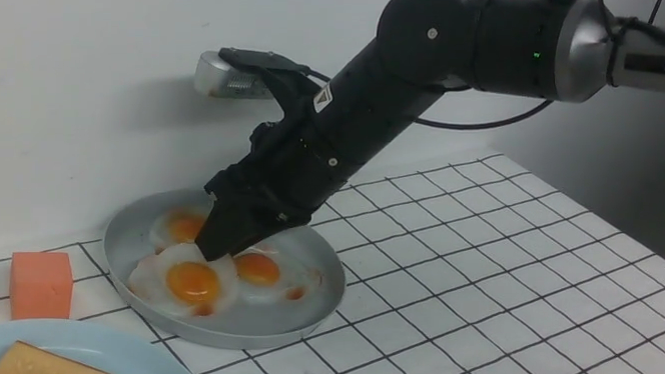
- Using depth, how far is the surface at (227,130) from the surface at (98,228)?
- ~134 millimetres
- Using depth, how far is the surface at (348,362) from the surface at (578,150)?
- ~640 millimetres
- Using depth, how far is the surface at (451,200) from the surface at (209,42)?
- ~351 millimetres
